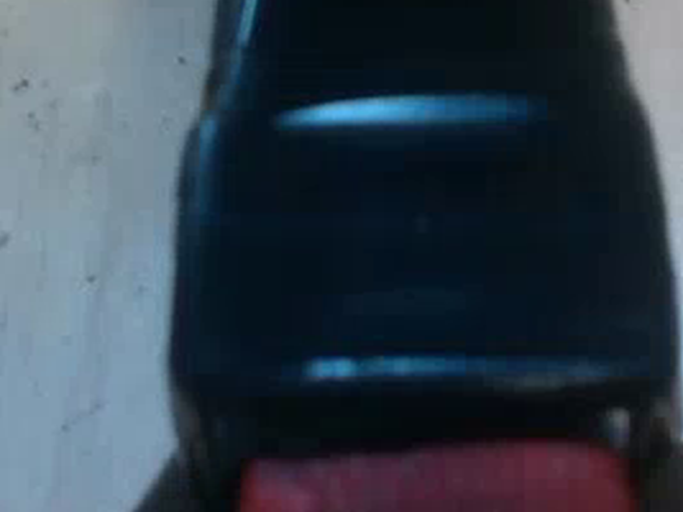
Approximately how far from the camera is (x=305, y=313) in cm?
8.2

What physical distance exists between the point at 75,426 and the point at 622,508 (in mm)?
164

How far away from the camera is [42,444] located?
0.777 ft

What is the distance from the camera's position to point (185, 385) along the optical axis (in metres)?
0.082

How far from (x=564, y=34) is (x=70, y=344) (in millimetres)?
162

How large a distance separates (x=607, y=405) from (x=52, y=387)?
0.168 m

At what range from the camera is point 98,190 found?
245 mm

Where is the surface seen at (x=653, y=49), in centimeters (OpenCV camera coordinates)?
(4.9, -3.2, 24.0)

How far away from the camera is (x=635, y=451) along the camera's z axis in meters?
0.085

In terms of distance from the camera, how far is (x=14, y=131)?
9.78 inches

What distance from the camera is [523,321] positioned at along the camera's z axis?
82mm

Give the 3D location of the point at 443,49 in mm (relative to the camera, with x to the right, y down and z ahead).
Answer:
(6, -12, 89)

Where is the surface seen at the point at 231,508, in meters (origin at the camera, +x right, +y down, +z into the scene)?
(-0.006, 0.014, 0.086)

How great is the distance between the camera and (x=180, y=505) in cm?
9.9

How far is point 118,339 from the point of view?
23.9cm
